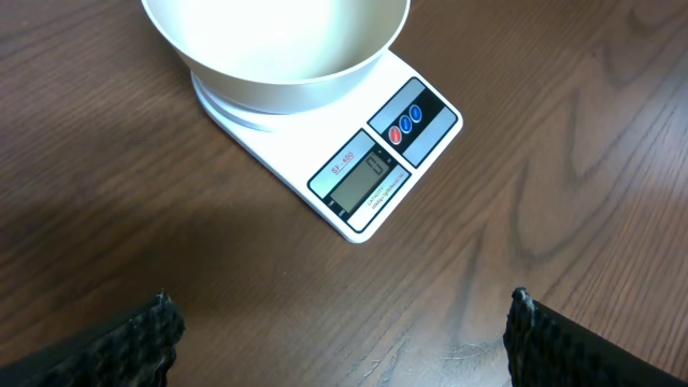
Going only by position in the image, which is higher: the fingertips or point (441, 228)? point (441, 228)
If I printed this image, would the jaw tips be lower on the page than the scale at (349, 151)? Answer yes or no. yes
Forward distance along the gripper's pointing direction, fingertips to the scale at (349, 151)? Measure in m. around 0.189 meters
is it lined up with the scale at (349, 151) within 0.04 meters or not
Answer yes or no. yes
